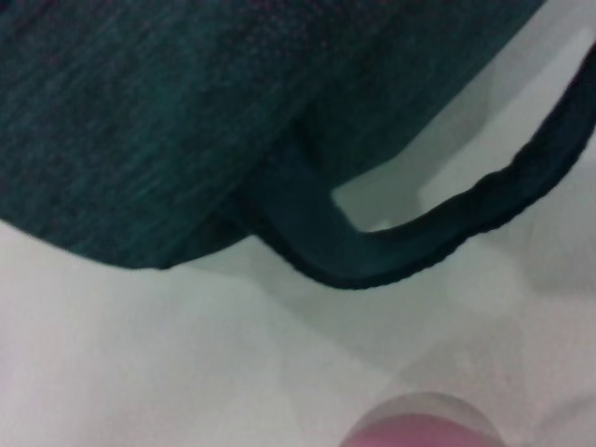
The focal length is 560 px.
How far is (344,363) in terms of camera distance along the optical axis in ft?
0.82

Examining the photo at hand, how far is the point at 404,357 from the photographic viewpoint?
0.790ft

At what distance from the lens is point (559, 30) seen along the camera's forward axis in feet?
0.78

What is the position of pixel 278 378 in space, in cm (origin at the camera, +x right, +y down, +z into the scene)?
(-1.1, 7.0, 25.7)

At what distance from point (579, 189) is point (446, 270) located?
0.06m

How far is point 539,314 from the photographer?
22.5cm

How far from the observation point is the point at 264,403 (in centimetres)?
25.8

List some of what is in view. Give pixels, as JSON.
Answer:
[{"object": "peach", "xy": [425, 426]}]

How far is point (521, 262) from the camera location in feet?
0.75

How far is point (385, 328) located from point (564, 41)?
0.14 metres

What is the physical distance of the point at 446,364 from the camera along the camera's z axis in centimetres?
23.5

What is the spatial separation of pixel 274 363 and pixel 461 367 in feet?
0.27

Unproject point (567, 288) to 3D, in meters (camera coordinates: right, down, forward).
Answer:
(0.103, 0.025, 0.222)

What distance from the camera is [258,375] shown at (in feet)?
0.85

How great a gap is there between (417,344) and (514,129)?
0.326 ft
